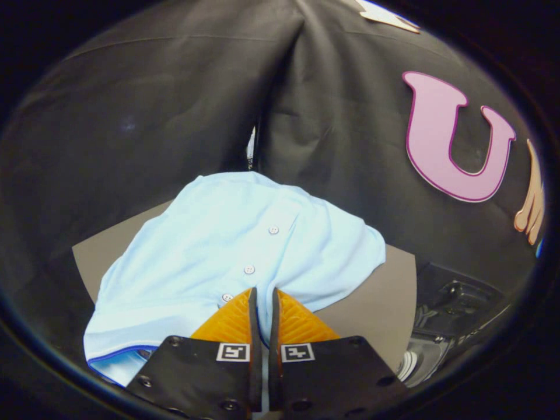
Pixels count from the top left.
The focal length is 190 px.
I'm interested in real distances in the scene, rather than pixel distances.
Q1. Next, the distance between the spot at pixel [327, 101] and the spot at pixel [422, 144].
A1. 24.5 cm.

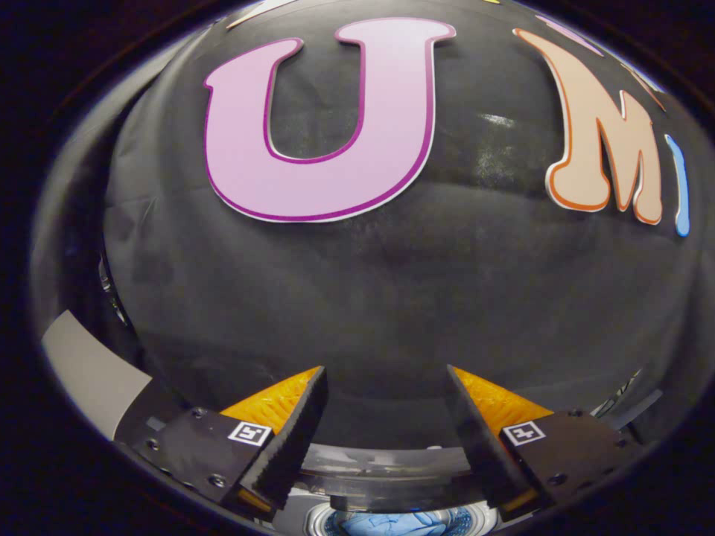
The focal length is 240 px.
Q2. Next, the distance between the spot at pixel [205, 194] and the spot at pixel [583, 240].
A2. 43.3 cm.

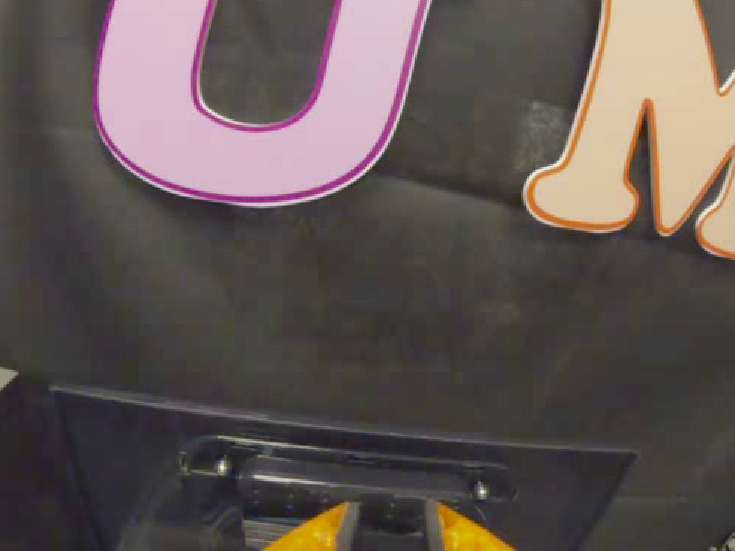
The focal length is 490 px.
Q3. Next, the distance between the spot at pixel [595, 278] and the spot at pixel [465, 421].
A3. 22.6 cm.

